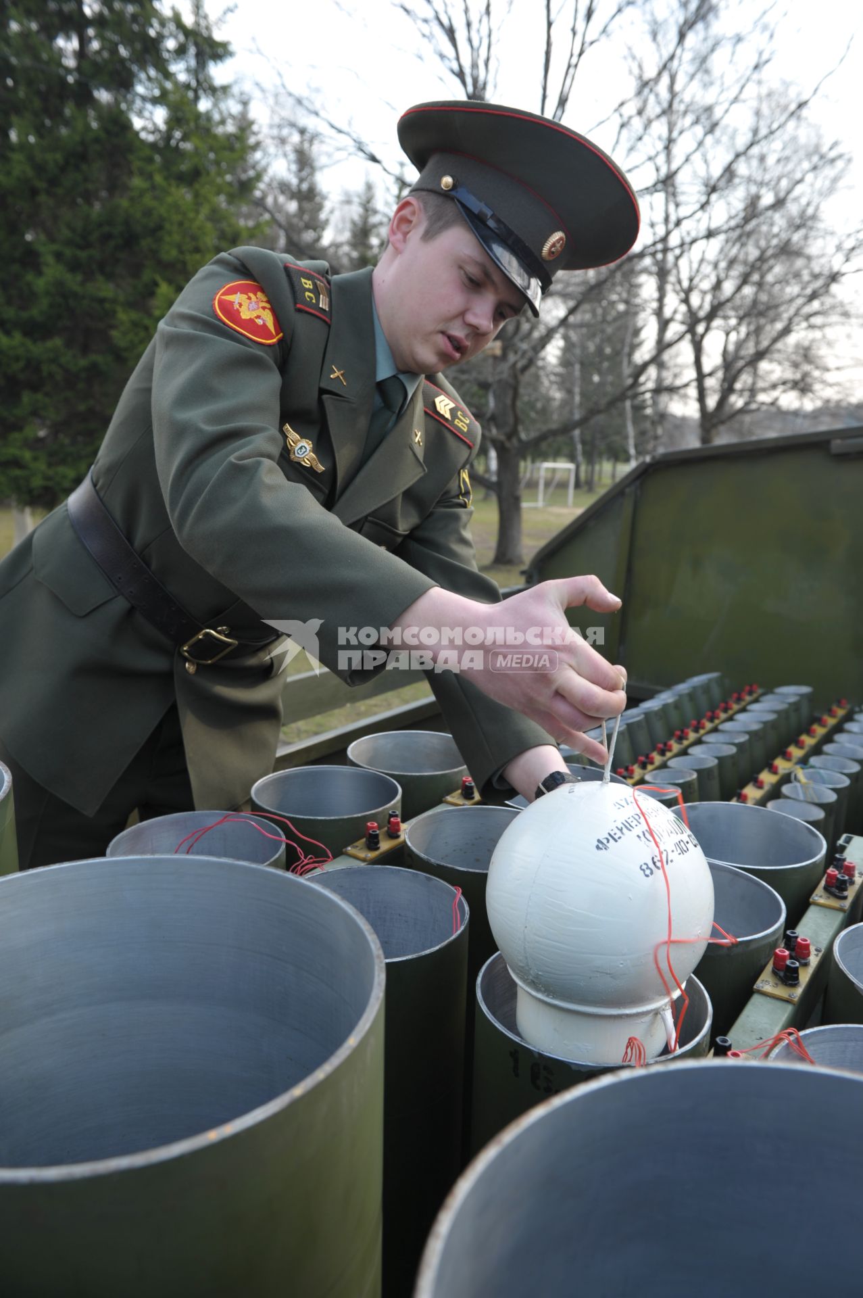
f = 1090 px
Question: How long is the military peaked cap (centimeters)? Reply in plain English.
Answer: That's around 27.0 centimetres.

